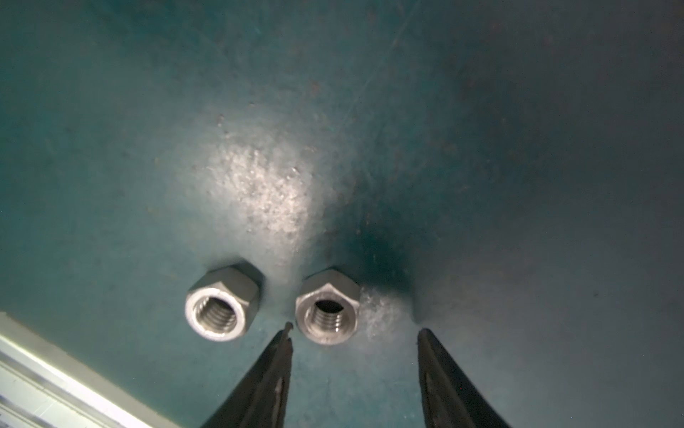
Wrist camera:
The silver nut at [326, 304] lies roughly two centimetres from the fingertips.
